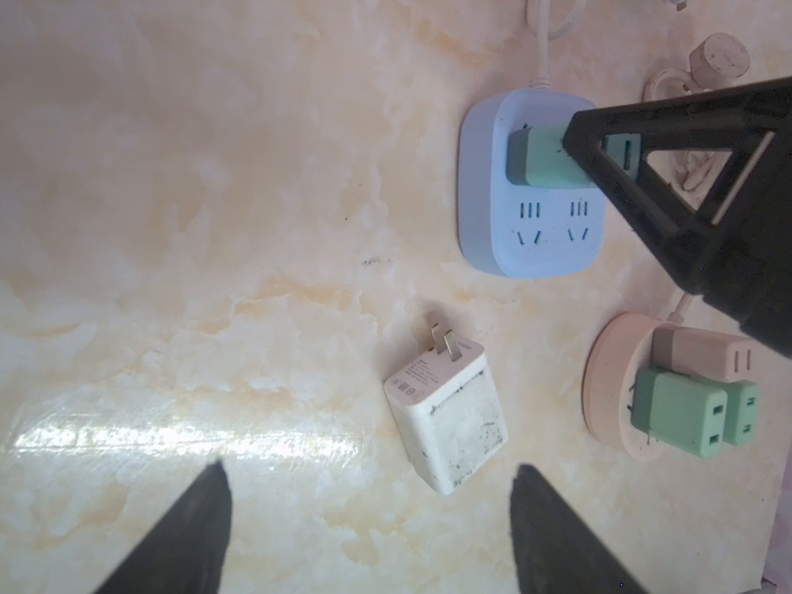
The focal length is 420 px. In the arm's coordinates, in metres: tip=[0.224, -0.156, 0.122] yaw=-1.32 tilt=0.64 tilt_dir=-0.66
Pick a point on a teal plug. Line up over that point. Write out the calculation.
Teal plug: pixel (680, 404)
Where the gripper would land: (240, 345)
Error right in the image: about 0.264 m
Error up in the image: about -0.061 m
Image right, in the arm's axes = (cos(yaw), sin(yaw)) = (cos(-1.32), sin(-1.32)) = (0.248, -0.969)
Image up, in the arm's axes = (-sin(yaw), cos(yaw)) = (0.969, 0.248)
Move = error right * image right + error up * image up = 0.264 * (0.248, -0.969) + (-0.061) * (0.969, 0.248) = (0.006, -0.271) m
Goal = tip + move = (0.224, -0.156) + (0.006, -0.271) = (0.230, -0.427) m
Distance to move = sqrt(0.006^2 + (-0.271)^2) = 0.271 m
Already lined up (within 0.02 m)? 0.271 >= 0.02, so no
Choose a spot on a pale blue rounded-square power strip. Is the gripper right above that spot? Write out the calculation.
Pale blue rounded-square power strip: pixel (528, 230)
Where the gripper would land: (240, 345)
Error right in the image: about 0.149 m
Error up in the image: about 0.046 m
Image right, in the arm's axes = (cos(yaw), sin(yaw)) = (cos(-1.32), sin(-1.32)) = (0.248, -0.969)
Image up, in the arm's axes = (-sin(yaw), cos(yaw)) = (0.969, 0.248)
Move = error right * image right + error up * image up = 0.149 * (0.248, -0.969) + 0.046 * (0.969, 0.248) = (0.082, -0.133) m
Goal = tip + move = (0.224, -0.156) + (0.082, -0.133) = (0.306, -0.289) m
Distance to move = sqrt(0.082^2 + (-0.133)^2) = 0.156 m
Lined up (within 0.02 m)? 0.156 >= 0.02, so no
